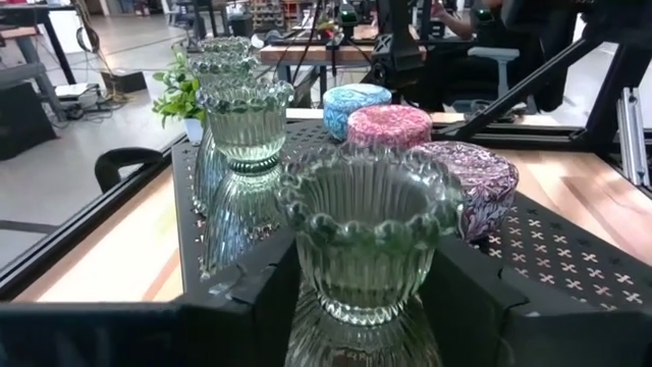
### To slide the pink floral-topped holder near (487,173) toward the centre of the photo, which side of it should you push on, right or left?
Right

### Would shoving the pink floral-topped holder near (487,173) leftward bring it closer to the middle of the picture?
Yes

